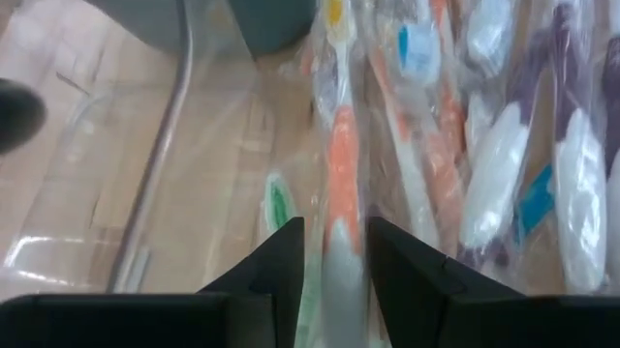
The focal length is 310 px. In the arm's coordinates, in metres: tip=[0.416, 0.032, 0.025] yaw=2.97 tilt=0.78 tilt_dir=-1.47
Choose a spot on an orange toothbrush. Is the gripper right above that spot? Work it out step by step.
Orange toothbrush: at (341, 179)
Going straight down, the gripper lands at: (341, 231)
Error right in the image ≈ 0.002 m
Error up in the image ≈ 0.017 m
Image right, in the arm's axes = (cos(yaw), sin(yaw)) = (cos(2.97), sin(2.97)) = (-0.985, 0.171)
Image up, in the arm's axes = (-sin(yaw), cos(yaw)) = (-0.171, -0.985)
Move = error right * image right + error up * image up = 0.002 * (-0.985, 0.171) + 0.017 * (-0.171, -0.985) = (-0.005, -0.016) m
Goal = tip + move = (0.416, 0.032) + (-0.005, -0.016) = (0.411, 0.016) m
Distance to move = sqrt((-0.005)^2 + (-0.016)^2) = 0.017 m
Lined up (within 0.02 m)? 0.017 < 0.02, so yes
